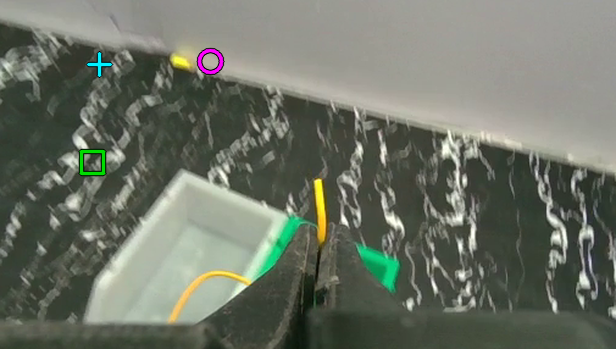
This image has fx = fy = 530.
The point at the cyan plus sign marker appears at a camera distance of 0.746 m.
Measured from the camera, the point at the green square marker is 0.643 m away.
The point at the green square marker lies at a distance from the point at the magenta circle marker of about 0.225 m.
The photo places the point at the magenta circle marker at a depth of 0.770 m.
